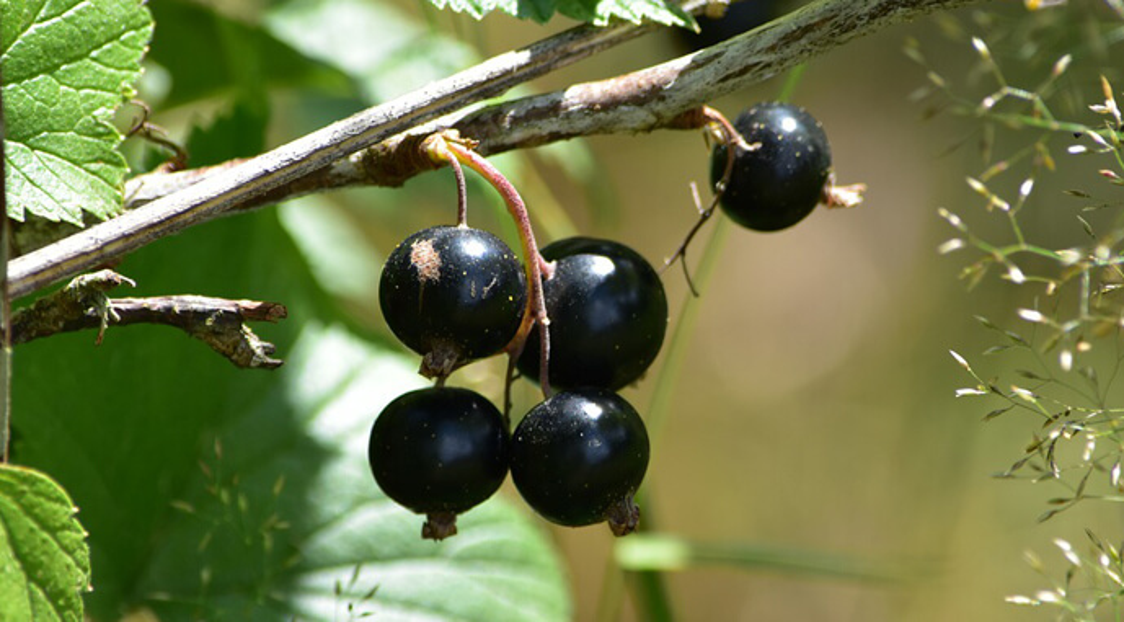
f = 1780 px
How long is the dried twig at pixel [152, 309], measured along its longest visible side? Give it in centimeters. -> 1.8 centimeters
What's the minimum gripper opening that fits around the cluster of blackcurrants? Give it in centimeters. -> 2.2 centimeters
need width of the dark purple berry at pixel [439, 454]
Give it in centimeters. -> 1.0 centimeters
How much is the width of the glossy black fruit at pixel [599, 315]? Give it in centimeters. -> 1.1 centimeters
